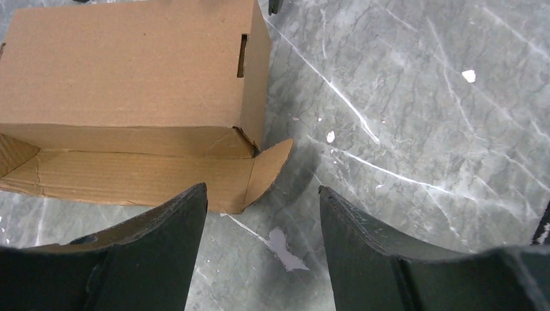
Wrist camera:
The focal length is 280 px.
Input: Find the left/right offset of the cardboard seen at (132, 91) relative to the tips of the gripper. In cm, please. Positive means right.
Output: -8.1
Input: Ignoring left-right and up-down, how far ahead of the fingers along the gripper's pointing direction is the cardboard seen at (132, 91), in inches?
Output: 2.2
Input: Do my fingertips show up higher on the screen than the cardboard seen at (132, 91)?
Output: no
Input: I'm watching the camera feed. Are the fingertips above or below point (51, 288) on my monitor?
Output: above
